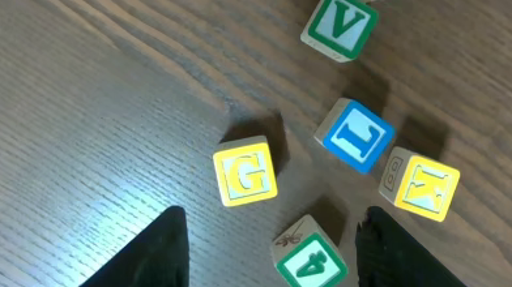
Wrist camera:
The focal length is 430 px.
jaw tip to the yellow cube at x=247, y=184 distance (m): 0.133
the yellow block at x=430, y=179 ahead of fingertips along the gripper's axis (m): 0.113
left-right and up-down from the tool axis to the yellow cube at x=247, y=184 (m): left 0.011; down 0.077
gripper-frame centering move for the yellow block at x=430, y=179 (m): right 0.088; down 0.078
